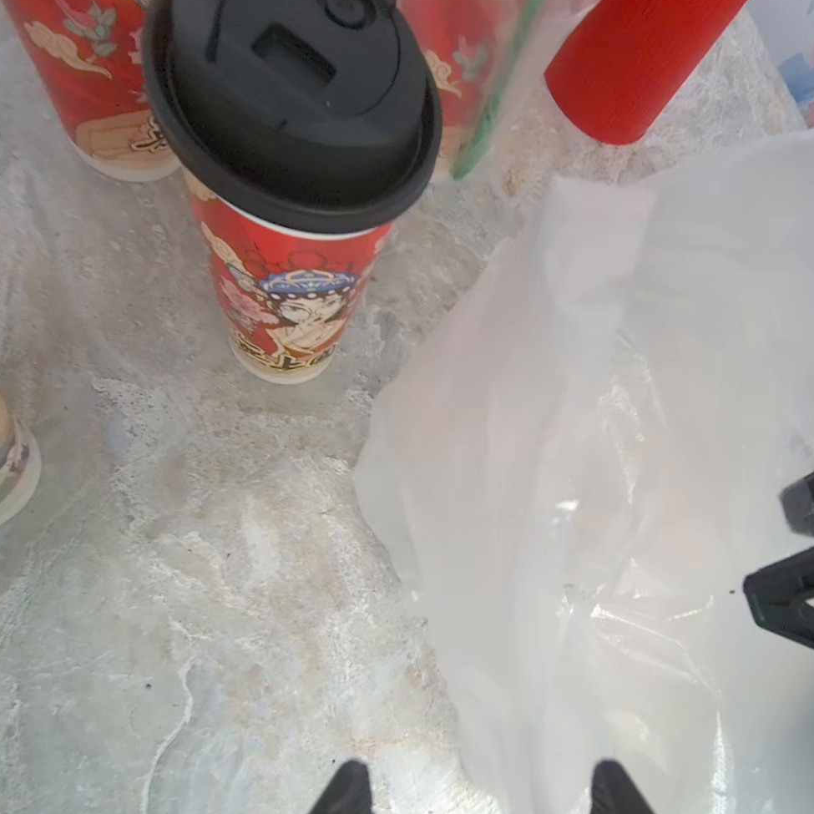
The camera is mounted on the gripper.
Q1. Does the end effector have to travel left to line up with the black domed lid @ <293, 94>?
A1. yep

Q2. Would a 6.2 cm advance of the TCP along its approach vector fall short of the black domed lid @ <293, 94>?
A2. yep

